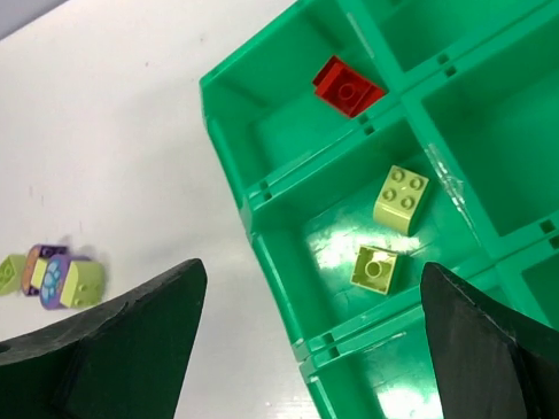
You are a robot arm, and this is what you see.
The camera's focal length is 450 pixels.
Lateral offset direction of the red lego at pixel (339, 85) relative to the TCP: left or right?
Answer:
right
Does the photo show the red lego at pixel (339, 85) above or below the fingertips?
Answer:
above
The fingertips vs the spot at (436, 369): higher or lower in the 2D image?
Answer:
higher
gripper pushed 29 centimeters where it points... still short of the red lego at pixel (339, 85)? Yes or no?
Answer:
no
